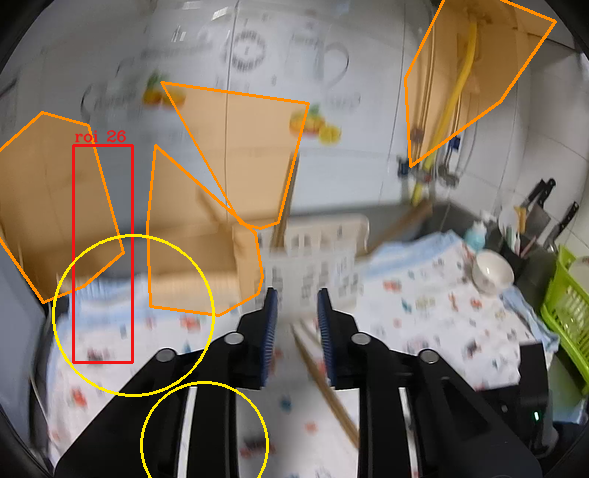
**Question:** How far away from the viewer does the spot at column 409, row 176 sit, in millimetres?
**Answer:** roughly 489 millimetres

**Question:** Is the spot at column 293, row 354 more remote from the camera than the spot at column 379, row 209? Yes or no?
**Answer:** no

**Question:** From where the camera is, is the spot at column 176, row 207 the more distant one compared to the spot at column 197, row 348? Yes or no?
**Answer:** yes

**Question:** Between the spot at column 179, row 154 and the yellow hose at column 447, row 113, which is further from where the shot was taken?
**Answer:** the yellow hose at column 447, row 113

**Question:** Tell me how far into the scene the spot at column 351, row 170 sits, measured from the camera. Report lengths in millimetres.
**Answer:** roughly 421 millimetres

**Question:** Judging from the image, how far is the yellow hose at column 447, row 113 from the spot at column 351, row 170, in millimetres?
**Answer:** roughly 274 millimetres

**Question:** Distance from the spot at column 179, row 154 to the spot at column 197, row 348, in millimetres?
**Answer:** roughly 280 millimetres

